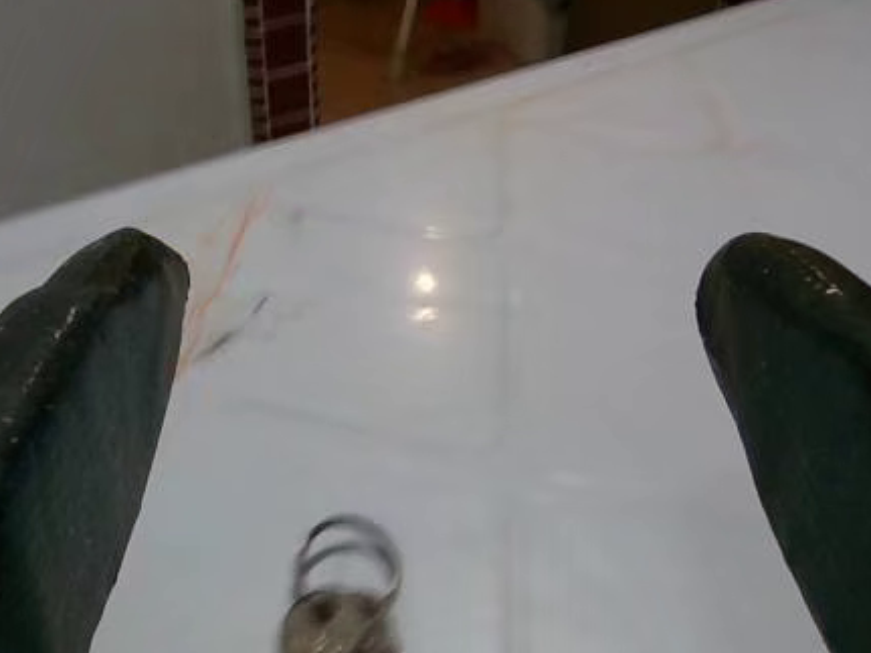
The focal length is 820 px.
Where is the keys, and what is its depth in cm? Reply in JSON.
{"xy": [332, 637], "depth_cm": 20.0}
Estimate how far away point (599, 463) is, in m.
0.25
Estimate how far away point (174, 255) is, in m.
0.10
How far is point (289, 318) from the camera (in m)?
0.30
